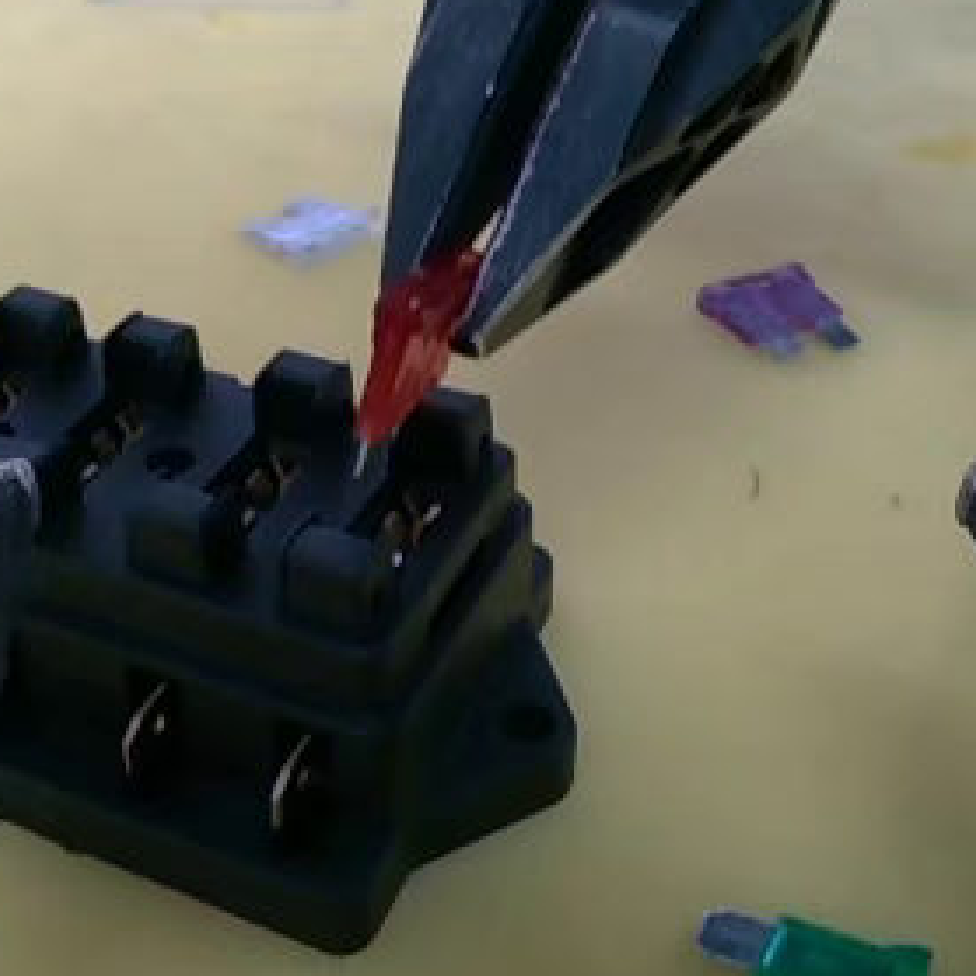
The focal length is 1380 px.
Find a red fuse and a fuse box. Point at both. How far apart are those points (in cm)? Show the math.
Red fuse: at (418, 341), depth ≈ 12.5 cm
Fuse box: at (208, 578), depth ≈ 12.7 cm
Gap across the image ≈ 2.9 cm
Depth gap = 12.7 - 12.5 = 0.2 cm
Straight-line distance = √(gap across the image² + depth gap²) = √(2.9² + 0.2²) = 2.9 cm
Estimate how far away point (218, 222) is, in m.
0.25
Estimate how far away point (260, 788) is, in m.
0.13
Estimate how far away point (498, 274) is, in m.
0.12
